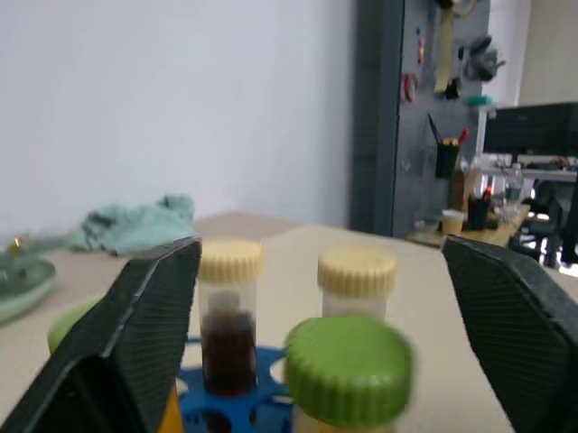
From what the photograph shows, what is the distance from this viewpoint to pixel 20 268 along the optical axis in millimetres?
359

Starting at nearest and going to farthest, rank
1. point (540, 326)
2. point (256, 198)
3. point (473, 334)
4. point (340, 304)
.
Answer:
point (540, 326)
point (473, 334)
point (340, 304)
point (256, 198)

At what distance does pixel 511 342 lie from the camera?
0.229 ft

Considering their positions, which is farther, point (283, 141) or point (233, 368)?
point (283, 141)

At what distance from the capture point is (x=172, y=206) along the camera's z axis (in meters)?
0.645

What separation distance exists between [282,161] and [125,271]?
0.848 metres

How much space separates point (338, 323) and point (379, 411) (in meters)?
0.024

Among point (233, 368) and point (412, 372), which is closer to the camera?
point (412, 372)

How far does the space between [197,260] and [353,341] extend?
47 millimetres

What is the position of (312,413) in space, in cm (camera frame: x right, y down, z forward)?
(0.5, 4.6, 8.3)

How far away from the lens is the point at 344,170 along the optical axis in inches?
45.14

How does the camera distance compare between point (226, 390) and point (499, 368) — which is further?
point (226, 390)

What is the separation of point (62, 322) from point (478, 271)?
10.8cm

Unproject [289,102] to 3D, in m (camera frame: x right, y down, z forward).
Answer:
(0.000, -0.291, 0.888)

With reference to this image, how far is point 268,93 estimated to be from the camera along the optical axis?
832 millimetres

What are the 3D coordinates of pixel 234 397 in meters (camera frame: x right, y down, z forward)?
(-0.027, 0.088, 0.174)

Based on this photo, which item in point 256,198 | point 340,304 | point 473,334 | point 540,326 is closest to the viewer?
point 540,326

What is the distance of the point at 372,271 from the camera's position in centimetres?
14.2

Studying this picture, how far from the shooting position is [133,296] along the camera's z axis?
6.3cm

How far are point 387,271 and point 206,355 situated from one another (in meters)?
0.097

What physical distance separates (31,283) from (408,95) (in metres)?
1.004

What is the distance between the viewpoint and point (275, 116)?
858mm

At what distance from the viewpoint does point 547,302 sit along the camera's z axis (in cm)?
6.2
